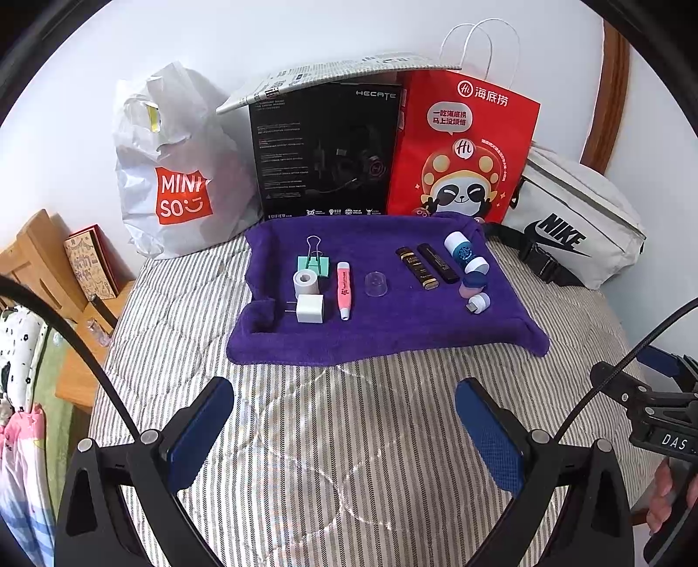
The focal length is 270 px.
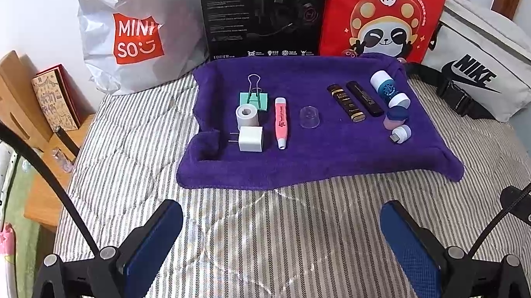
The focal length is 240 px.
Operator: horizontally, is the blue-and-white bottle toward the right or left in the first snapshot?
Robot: Right.
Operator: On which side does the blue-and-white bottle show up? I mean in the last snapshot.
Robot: Right.
